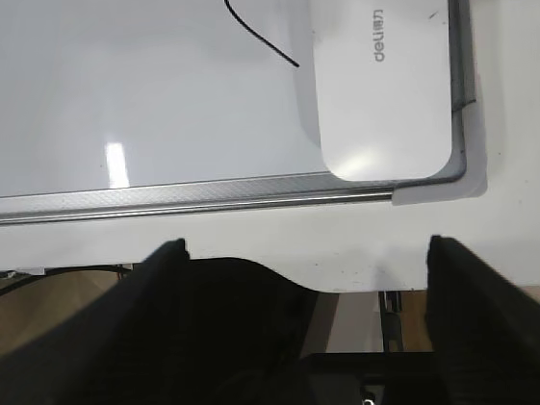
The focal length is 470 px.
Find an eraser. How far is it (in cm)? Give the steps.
Location: (384, 63)
Endpoints: (313, 70), (449, 65)
Size in pixels = √((449 − 313)² + (70 − 65)²) = 136 px
Physical size ≈ 6.1 cm
Depth = focal length × physical size / size in pixels = 470 × 6.1 / 136 = 21.1 cm
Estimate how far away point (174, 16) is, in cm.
26.2
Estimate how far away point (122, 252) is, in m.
0.293
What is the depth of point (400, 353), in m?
0.286
